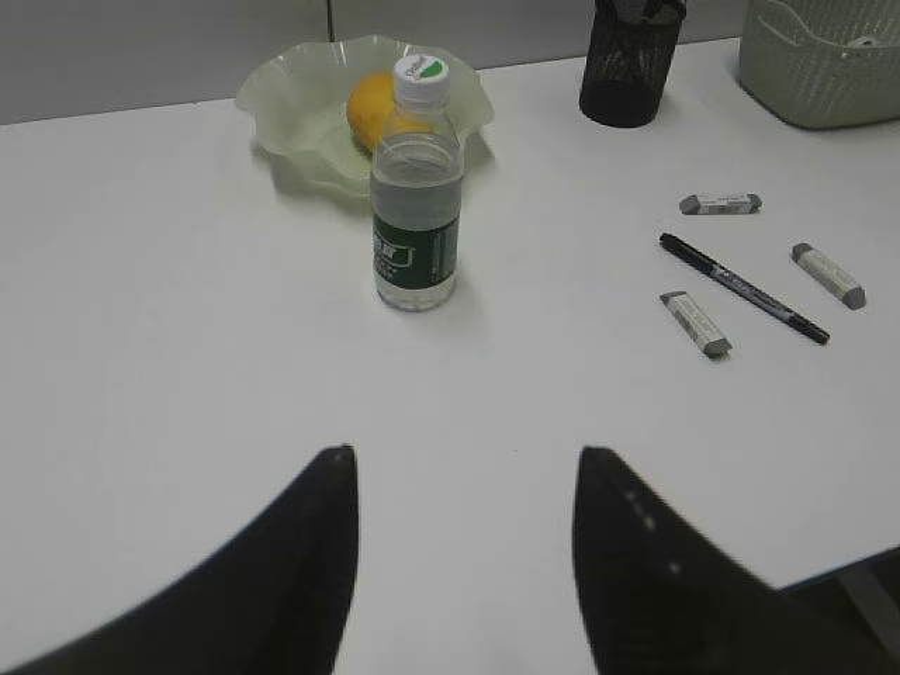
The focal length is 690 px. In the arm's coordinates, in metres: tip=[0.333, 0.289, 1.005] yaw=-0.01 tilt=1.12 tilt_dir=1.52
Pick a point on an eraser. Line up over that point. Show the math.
Eraser: pixel (695, 322)
Going straight down, the gripper lands: below the image
Gap right in the image ~ 0.182 m
Gap up in the image ~ 0.265 m
Image right, in the arm's axes = (cos(yaw), sin(yaw)) = (cos(-0.01), sin(-0.01)) = (1.000, -0.010)
Image up, in the arm's axes = (-sin(yaw), cos(yaw)) = (0.010, 1.000)
Move = gap right * image right + gap up * image up = 0.182 * (1.000, -0.010) + 0.265 * (0.010, 1.000) = (0.185, 0.263) m
Target = tip + move = (0.333, 0.289) + (0.185, 0.263) = (0.518, 0.552) m
Distance to move = sqrt(0.185**2 + 0.263**2) = 0.322 m
Already lined up (within 0.02 m)? 0.322 >= 0.02, so no
